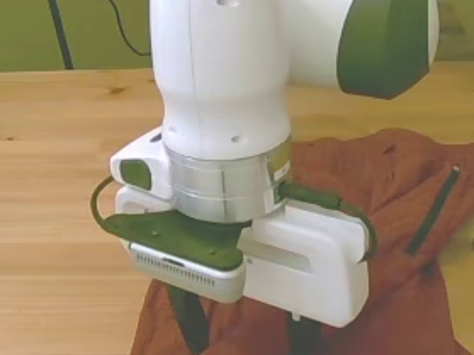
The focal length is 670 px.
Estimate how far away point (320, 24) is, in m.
0.451
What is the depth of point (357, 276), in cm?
44.9
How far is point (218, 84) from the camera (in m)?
0.397
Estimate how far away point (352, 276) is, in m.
0.442
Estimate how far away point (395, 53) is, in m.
0.442
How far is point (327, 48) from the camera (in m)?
0.454
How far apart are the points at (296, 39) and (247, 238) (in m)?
0.141
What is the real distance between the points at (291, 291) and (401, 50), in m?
0.180
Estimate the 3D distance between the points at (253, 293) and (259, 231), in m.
0.055
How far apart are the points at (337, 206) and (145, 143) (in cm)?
15.1
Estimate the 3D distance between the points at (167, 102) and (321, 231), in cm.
12.9
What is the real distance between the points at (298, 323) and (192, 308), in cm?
10.4
